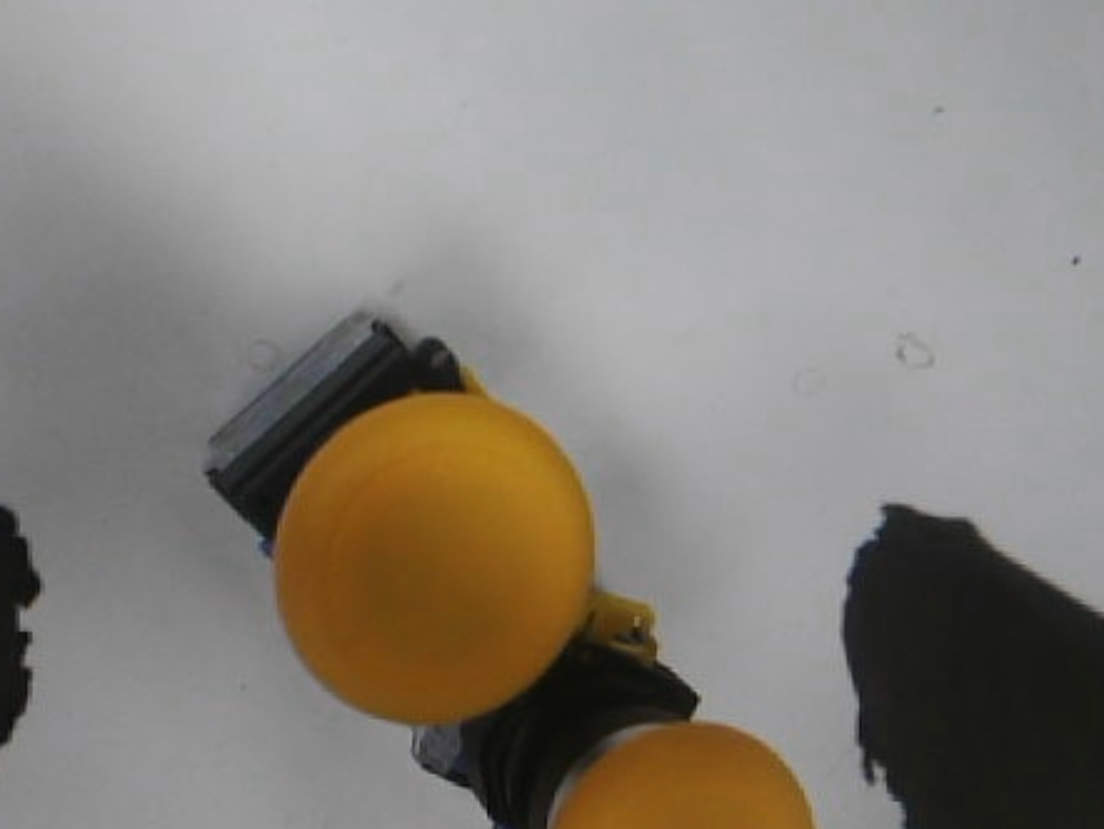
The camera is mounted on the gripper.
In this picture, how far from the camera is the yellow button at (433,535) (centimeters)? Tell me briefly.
The depth of the yellow button at (433,535) is 14.3 centimeters.
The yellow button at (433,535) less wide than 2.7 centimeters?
no
